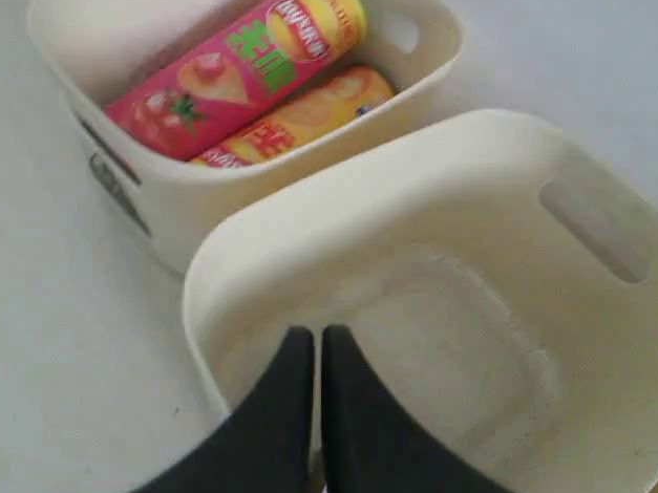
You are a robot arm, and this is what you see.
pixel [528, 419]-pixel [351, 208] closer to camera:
Pixel [351, 208]
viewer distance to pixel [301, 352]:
10.1cm
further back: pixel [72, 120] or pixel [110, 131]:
Pixel [72, 120]
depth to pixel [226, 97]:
36.3cm
